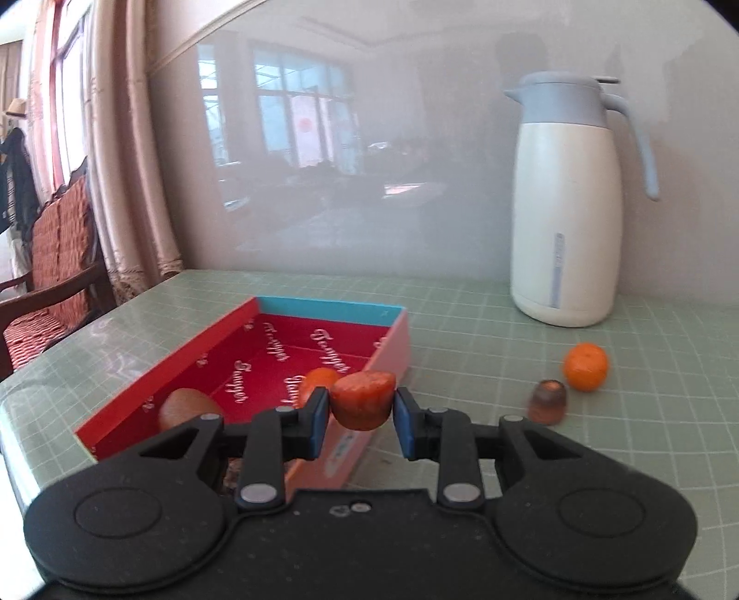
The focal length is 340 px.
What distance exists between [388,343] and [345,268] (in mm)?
353

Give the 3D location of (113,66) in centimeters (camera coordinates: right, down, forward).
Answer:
(-60.0, -60.1, 50.4)

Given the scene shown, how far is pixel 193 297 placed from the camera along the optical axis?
0.556 m

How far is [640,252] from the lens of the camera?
0.341 m

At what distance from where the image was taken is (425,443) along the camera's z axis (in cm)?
8.9

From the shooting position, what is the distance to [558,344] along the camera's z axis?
300mm

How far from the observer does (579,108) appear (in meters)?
0.234

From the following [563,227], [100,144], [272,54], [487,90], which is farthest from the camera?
[100,144]

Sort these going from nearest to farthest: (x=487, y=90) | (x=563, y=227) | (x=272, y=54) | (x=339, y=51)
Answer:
(x=563, y=227)
(x=487, y=90)
(x=339, y=51)
(x=272, y=54)

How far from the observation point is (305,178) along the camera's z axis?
54.6 centimetres

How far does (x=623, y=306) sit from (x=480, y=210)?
23.3cm

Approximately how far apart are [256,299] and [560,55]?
1.585 feet

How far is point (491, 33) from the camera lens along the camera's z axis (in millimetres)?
314

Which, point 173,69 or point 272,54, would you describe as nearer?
point 272,54

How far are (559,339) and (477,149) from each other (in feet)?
0.875

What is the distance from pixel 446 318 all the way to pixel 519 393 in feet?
0.475

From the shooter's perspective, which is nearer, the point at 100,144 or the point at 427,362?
the point at 427,362

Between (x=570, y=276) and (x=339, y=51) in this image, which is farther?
(x=339, y=51)

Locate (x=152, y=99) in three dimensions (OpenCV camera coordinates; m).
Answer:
(-0.528, -0.543, 0.631)

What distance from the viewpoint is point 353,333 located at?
32.3cm

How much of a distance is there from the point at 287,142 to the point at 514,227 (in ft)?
1.317

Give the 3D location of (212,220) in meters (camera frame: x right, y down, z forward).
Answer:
(-0.324, -0.204, 0.687)

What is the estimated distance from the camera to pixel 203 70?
53.7 cm
